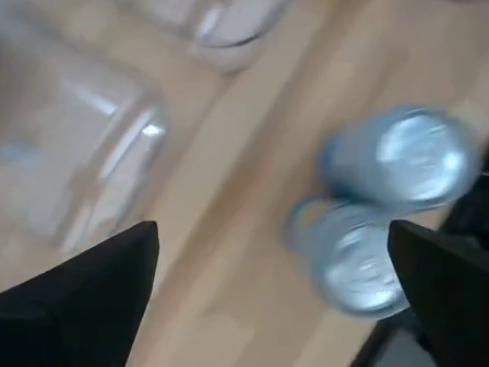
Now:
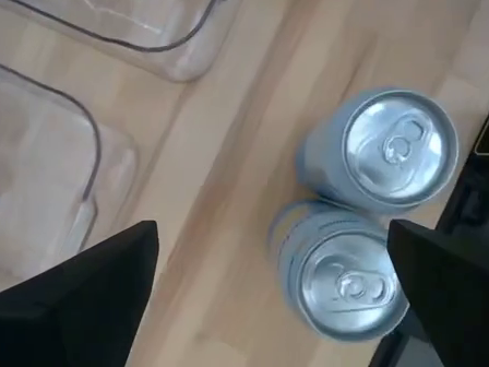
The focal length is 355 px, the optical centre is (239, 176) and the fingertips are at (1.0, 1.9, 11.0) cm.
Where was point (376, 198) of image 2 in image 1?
[399, 197]
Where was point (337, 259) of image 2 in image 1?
[359, 246]
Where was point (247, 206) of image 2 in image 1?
[267, 197]
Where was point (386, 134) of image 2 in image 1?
[415, 145]
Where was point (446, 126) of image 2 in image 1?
[467, 143]
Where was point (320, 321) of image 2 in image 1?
[339, 298]
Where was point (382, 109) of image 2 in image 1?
[414, 123]
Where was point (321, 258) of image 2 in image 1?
[347, 244]
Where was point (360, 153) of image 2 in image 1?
[391, 158]
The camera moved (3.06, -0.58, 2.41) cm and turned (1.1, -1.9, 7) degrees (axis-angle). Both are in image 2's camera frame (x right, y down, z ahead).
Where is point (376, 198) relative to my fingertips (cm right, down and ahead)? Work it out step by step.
Same point in image 1: (399, 197)
Lens distortion: small
Corrected for the turn = (399, 197) rotated by (-1.1, 1.9, -7) degrees = (415, 183)
Disparity in x = 415 - 376 = 39 px
Pixels from centre = 415 - 239 = 176 px
Depth = (focal length × move right - pixels from centre × move ahead) / disparity = (355 × 3.06 - 176 × 2.41) / 39 = (1086.3 - 424.16) / 39 = 662.14 / 39 = 17.0 cm
Right of the camera = (x - centre x) × depth / focal length = (376 - 239) × 17.0 / 355 = 6.6 cm
Down from the camera = (y - centre y) × depth / focal length = (198 - 176) × 17.0 / 355 = 1.1 cm
From the fingertips = (right, down, depth) - fingertips = (6.6, 1.1, 17.0) - (1.0, 1.9, 11.0) = (5.6, -0.8, 6.0) cm
Is that point where the fingertips would close? no
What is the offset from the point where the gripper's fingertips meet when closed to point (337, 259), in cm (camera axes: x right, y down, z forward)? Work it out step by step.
Same point in image 1: (359, 246)
Lens distortion: small
Corrected for the turn = (359, 246) rotated by (-1.1, 1.9, -7) degrees = (381, 238)
Disparity in x = 381 - 337 = 44 px
Pixels from centre = 381 - 239 = 142 px
Depth = (focal length × move right - pixels from centre × move ahead) / disparity = (355 × 3.06 - 142 × 2.41) / 44 = (1086.3 - 342.22) / 44 = 744.08 / 44 = 16.9 cm
Right of the camera = (x - centre x) × depth / focal length = (337 - 239) × 16.9 / 355 = 4.7 cm
Down from the camera = (y - centre y) × depth / focal length = (259 - 176) × 16.9 / 355 = 4.0 cm
From the fingertips = (right, down, depth) - fingertips = (4.7, 4.0, 16.9) - (1.0, 1.9, 11.0) = (3.7, 2.1, 5.9) cm
Is that point where the fingertips would close? no
